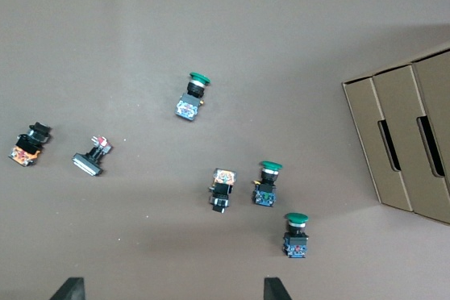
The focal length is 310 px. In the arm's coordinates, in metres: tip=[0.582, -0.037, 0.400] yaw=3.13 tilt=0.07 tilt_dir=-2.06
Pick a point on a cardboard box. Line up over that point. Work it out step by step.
Cardboard box: pixel (398, 102)
Where the gripper would land: (179, 189)
Offset right in the picture ≈ 0.317 m
Offset up in the picture ≈ 0.135 m
Picture right, in the arm's axes = (cos(yaw), sin(yaw)) = (cos(3.13), sin(3.13)) = (-1.000, 0.012)
Picture up, in the arm's axes = (-sin(yaw), cos(yaw)) = (-0.012, -1.000)
Move = offset right · picture right + offset up · picture up = 0.317 · (-1.000, 0.012) + 0.135 · (-0.012, -1.000) = (-0.319, -0.131) m
Target = tip + move = (0.582, -0.037) + (-0.319, -0.131) = (0.263, -0.168) m
Distance to move = √((-0.319)² + (-0.131)²) = 0.345 m
Lined up already (within 0.02 m)? 0.345 ≥ 0.02, so no
